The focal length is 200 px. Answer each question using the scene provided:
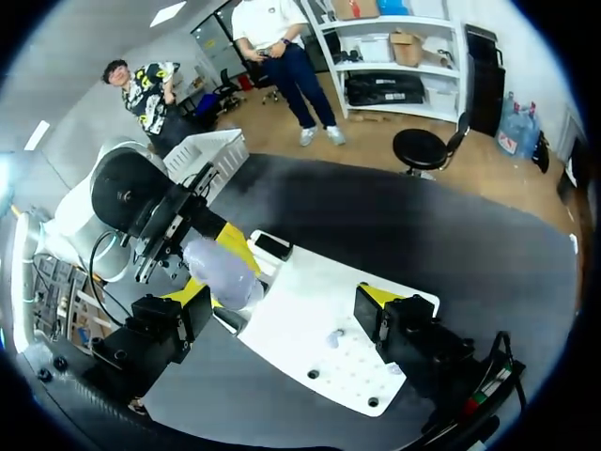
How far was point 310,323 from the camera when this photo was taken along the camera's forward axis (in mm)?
218

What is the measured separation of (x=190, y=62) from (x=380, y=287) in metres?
5.053

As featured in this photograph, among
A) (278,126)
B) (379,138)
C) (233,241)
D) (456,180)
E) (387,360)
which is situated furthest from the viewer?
(278,126)

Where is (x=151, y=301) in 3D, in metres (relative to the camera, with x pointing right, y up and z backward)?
(-0.059, -0.035, -0.065)

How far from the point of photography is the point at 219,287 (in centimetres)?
11.0

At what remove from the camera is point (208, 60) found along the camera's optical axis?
10.709ft

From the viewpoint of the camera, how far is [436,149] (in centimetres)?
76.7

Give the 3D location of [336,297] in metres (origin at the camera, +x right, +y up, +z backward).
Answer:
(0.057, -0.095, -0.225)

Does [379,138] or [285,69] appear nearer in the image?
[285,69]

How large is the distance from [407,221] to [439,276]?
0.094 m

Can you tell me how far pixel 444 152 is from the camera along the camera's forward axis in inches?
28.96

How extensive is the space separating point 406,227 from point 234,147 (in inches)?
16.00

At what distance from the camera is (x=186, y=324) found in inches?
2.75

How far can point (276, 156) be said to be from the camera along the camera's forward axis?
0.454 meters

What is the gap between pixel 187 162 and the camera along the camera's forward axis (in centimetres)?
64.3

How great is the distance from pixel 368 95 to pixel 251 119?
1743mm

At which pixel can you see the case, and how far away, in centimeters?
(221, 272), 11.1 centimeters

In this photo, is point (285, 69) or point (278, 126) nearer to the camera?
point (285, 69)
